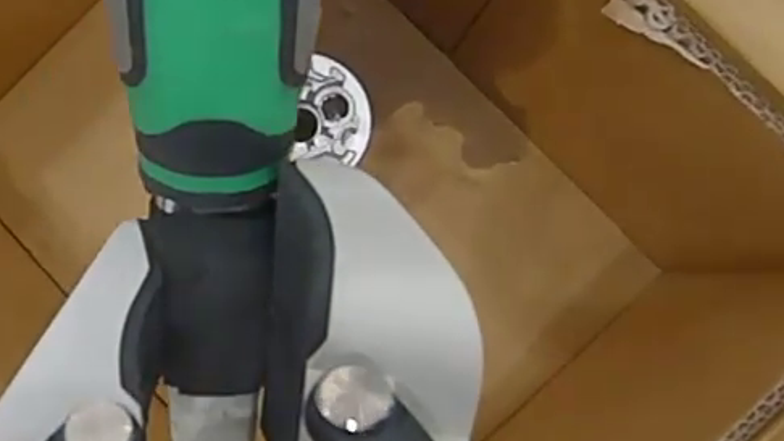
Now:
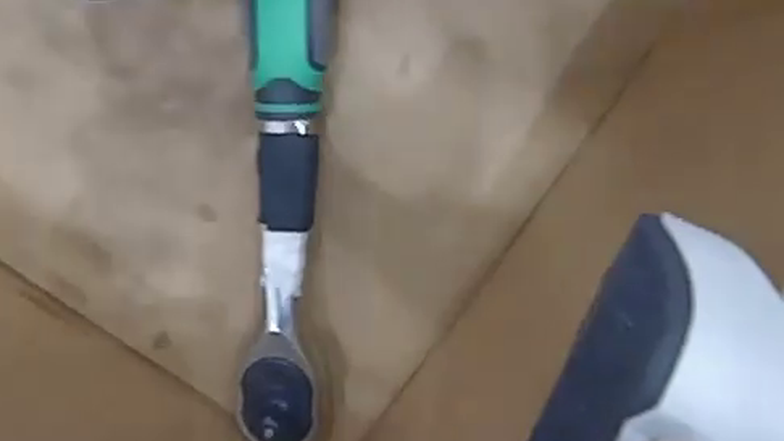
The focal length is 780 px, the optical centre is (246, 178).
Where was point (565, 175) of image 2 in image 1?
[545, 393]
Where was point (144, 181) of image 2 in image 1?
hidden
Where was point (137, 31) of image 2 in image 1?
hidden
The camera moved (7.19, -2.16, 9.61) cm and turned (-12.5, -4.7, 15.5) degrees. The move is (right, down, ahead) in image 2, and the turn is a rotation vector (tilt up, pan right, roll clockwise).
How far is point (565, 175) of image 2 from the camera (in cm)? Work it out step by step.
Match in image 1: (545, 393)
Lens distortion: small
Without the rotation = (545, 393) rotated by (12.5, 4.7, -15.5) degrees = (637, 128)
Disparity in x = 637 - 565 = 72 px
Pixels from centre = 637 - 246 = 391 px
Depth = (focal length * move right - pixels from centre * move ahead) / disparity = (780 * 7.19 - 391 * 9.61) / 72 = (5608.2 - 3757.51) / 72 = 1850.69 / 72 = 25.7 cm
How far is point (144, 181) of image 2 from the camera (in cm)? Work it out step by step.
Match in image 1: hidden, so can't triangulate
Depth by eye: about 28.5 cm
